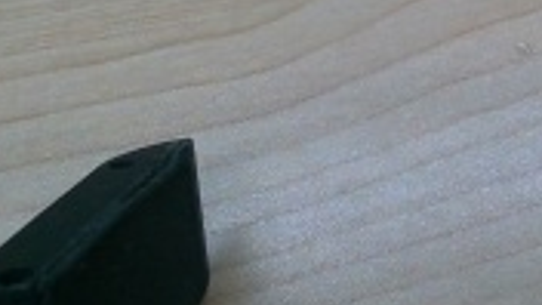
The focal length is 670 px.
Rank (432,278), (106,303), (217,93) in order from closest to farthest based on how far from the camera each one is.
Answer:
(106,303)
(432,278)
(217,93)

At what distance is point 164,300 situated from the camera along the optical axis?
82mm

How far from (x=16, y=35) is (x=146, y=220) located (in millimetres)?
67

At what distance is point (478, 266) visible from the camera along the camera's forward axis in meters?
0.097

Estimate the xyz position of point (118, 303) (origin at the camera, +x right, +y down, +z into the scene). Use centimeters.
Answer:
(-1.5, 1.6, 7.4)

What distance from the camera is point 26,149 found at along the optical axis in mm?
119

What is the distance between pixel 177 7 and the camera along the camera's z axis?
5.07 inches

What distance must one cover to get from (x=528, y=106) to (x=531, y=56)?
0.010m

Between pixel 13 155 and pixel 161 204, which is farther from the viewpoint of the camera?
pixel 13 155

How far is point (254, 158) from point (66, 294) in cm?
5.0

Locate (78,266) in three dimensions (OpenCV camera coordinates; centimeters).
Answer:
(-1.8, 1.1, 6.8)

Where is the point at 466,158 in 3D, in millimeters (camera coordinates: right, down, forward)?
(32, 1, 105)

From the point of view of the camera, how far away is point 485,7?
11.8 cm

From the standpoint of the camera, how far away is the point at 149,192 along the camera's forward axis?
7.9 centimetres

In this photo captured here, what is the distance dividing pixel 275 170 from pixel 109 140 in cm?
2.8

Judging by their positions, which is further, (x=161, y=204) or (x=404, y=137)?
(x=404, y=137)

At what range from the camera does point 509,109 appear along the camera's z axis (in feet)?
0.353

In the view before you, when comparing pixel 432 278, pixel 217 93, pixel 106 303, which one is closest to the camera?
pixel 106 303

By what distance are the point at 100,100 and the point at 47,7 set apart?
0.024 meters

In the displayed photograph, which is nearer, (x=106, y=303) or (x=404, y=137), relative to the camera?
(x=106, y=303)

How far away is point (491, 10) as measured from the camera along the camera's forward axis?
117mm

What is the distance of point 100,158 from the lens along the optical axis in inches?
4.58
